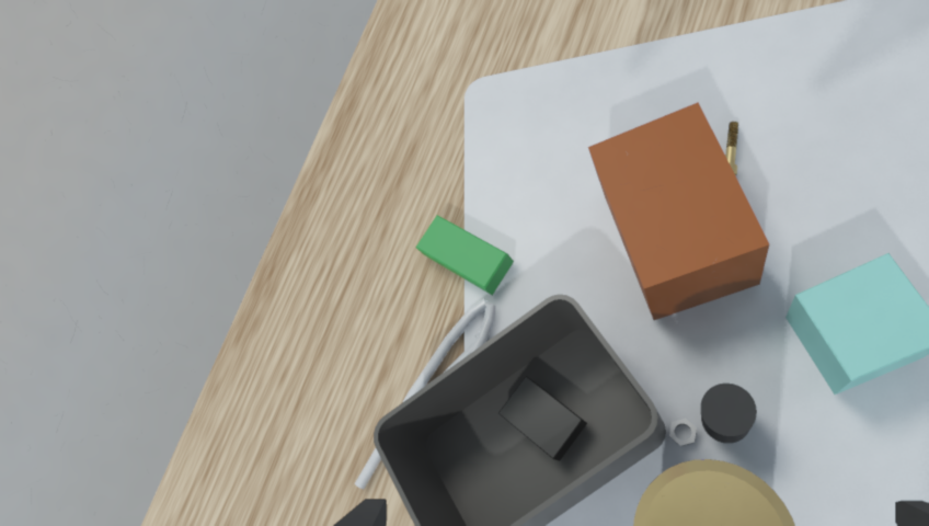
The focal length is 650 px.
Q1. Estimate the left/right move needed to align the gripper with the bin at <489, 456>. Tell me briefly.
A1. Close to 2.4 centimeters left.

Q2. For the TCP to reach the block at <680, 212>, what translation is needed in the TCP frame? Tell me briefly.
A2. Should be 7.1 centimeters right, 6.0 centimeters up and 21.6 centimeters forward.

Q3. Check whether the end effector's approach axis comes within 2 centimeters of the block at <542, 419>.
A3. no

